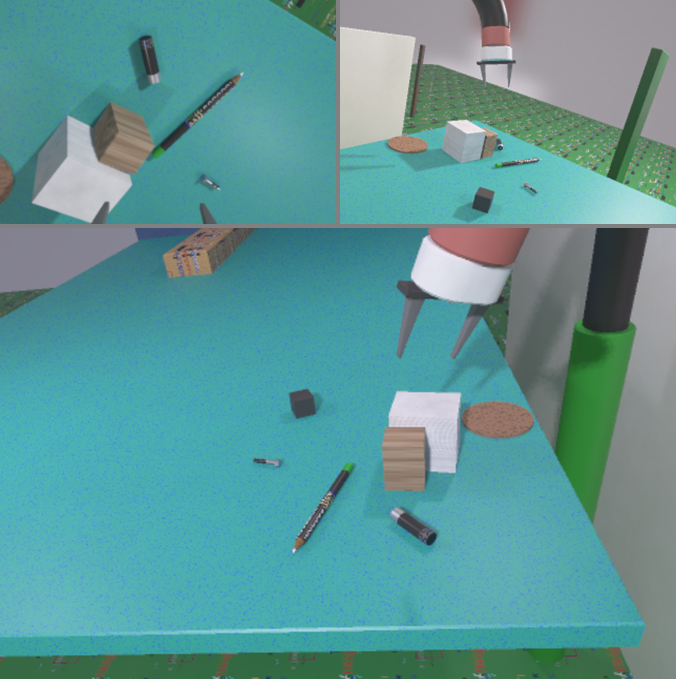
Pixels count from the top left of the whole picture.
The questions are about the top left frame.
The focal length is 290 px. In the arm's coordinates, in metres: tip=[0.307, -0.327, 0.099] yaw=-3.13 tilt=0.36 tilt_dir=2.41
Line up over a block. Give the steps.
Block: at (122, 139)
Spot straight below the gripper: (115, 88)
Error right in the image ≈ -0.003 m
Error up in the image ≈ -0.024 m
Image right, in the arm's axes = (cos(yaw), sin(yaw)) = (cos(-3.13), sin(-3.13)) = (-1.000, -0.012)
Image up, in the arm's axes = (-sin(yaw), cos(yaw)) = (0.012, -1.000)
Move = error right × image right + error up × image up = -0.003 × (-1.000, -0.012) + (-0.024) × (0.012, -1.000) = (0.003, 0.024) m
Target = tip + move = (0.307, -0.327) + (0.003, 0.024) = (0.310, -0.303) m
Distance to move = √(0.003² + 0.024²) = 0.024 m
Lined up before the move (within 0.02 m)? 0.024 ≥ 0.02, so no
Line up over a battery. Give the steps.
Battery: at (149, 59)
Spot straight below the gripper: (115, 88)
Error right in the image ≈ 0.034 m
Error up in the image ≈ 0.036 m
Image right, in the arm's axes = (cos(yaw), sin(yaw)) = (cos(-3.13), sin(-3.13)) = (-1.000, -0.012)
Image up, in the arm's axes = (-sin(yaw), cos(yaw)) = (0.012, -1.000)
Move = error right × image right + error up × image up = 0.034 × (-1.000, -0.012) + 0.036 × (0.012, -1.000) = (-0.034, -0.036) m
Target = tip + move = (0.307, -0.327) + (-0.034, -0.036) = (0.273, -0.363) m
Distance to move = √((-0.034)² + (-0.036)²) = 0.050 m
Lined up before the move (within 0.02 m)? 0.050 ≥ 0.02, so no
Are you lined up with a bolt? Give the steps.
Bolt: at (209, 181)
Spot straight below the gripper: (115, 88)
Error right in the image ≈ 0.120 m
Error up in the image ≈ -0.151 m
Image right, in the arm's axes = (cos(yaw), sin(yaw)) = (cos(-3.13), sin(-3.13)) = (-1.000, -0.012)
Image up, in the arm's axes = (-sin(yaw), cos(yaw)) = (0.012, -1.000)
Move = error right × image right + error up × image up = 0.120 × (-1.000, -0.012) + (-0.151) × (0.012, -1.000) = (-0.122, 0.150) m
Target = tip + move = (0.307, -0.327) + (-0.122, 0.150) = (0.185, -0.177) m
Distance to move = √((-0.122)² + 0.150²) = 0.193 m
Lined up (within 0.02 m)? 0.193 ≥ 0.02, so no
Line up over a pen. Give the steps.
Pen: at (196, 116)
Spot straight below the gripper: (115, 88)
Error right in the image ≈ 0.093 m
Error up in the image ≈ -0.044 m
Image right, in the arm's axes = (cos(yaw), sin(yaw)) = (cos(-3.13), sin(-3.13)) = (-1.000, -0.012)
Image up, in the arm's axes = (-sin(yaw), cos(yaw)) = (0.012, -1.000)
Move = error right × image right + error up × image up = 0.093 × (-1.000, -0.012) + (-0.044) × (0.012, -1.000) = (-0.094, 0.043) m
Target = tip + move = (0.307, -0.327) + (-0.094, 0.043) = (0.213, -0.284) m
Distance to move = √((-0.094)² + 0.043²) = 0.103 m
Lined up before the move (within 0.02 m)? 0.103 ≥ 0.02, so no
